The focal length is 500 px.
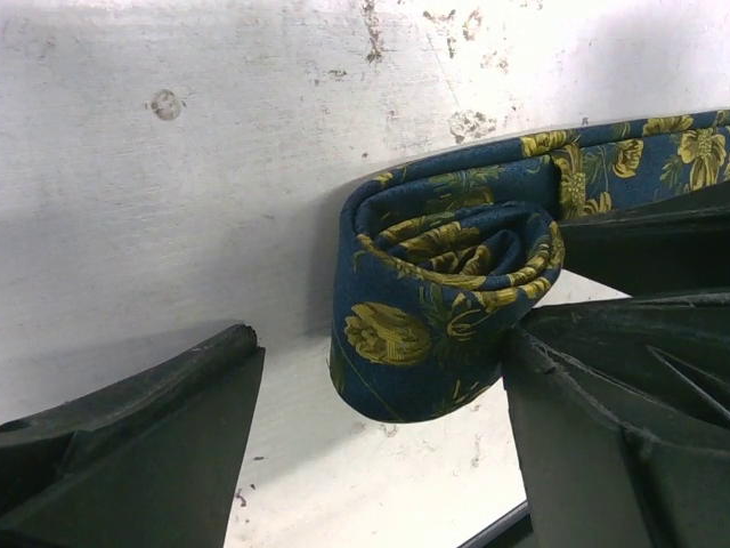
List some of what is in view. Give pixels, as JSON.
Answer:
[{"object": "partly rolled tie", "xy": [438, 308]}]

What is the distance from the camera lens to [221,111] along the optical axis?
0.129 m

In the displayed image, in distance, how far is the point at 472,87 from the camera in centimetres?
16.8

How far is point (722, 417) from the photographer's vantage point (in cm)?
13.6

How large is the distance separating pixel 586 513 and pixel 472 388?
6.6 cm

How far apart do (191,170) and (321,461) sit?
11.9 cm

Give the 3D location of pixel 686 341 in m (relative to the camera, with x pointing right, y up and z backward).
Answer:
(0.090, -0.019, -0.132)

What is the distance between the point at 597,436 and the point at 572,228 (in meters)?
0.113

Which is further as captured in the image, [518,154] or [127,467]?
[518,154]

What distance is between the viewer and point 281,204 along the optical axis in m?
0.146

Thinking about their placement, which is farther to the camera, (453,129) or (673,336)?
(453,129)

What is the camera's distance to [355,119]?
149mm

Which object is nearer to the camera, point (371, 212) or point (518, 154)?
point (371, 212)

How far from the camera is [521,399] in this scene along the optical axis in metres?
0.123

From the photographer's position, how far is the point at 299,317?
16.3 cm

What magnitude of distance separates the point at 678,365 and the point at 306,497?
140 mm

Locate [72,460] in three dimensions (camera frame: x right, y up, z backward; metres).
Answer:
(-0.039, -0.025, -0.067)

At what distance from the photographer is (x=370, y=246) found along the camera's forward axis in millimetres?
131
